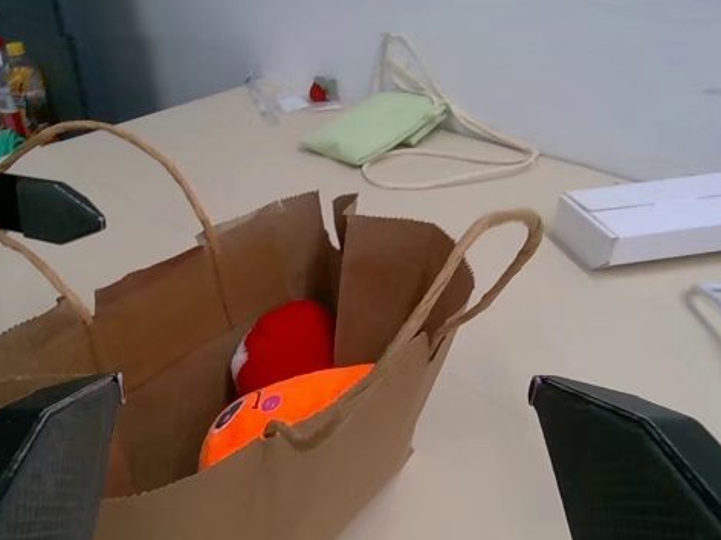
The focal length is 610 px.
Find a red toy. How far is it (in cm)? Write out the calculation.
Pixel: (289, 342)
Edge pixels: (232, 359), (334, 327)
Size in pixels = √((334 − 232)² + (359 − 327)²) = 107 px
Real size ≈ 5.4 cm
Depth = focal length × real size / size in pixels = 610 × 5.4 / 107 = 30.8 cm
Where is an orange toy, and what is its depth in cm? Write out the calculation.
Pixel: (289, 401)
Edge pixels: (204, 442), (361, 365)
Size in pixels = √((361 − 204)² + (442 − 365)²) = 175 px
Real size ≈ 8.1 cm
Depth = focal length × real size / size in pixels = 610 × 8.1 / 175 = 28.2 cm
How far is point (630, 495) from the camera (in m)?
0.074
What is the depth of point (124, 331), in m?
0.249
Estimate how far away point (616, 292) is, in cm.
48.5
